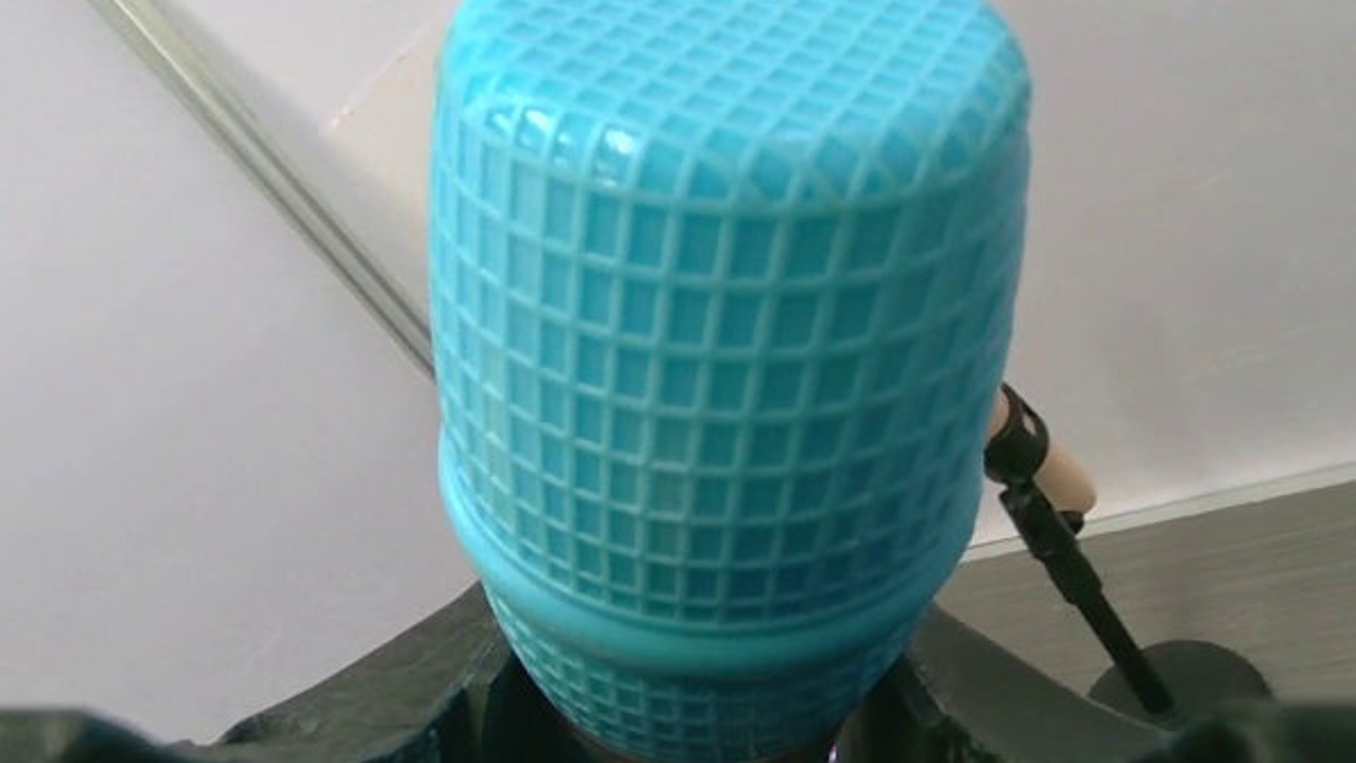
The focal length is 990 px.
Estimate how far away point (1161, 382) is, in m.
0.685
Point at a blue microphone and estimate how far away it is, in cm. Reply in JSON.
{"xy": [732, 160], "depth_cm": 5.4}
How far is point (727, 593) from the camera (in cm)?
6.9
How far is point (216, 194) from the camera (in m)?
0.858
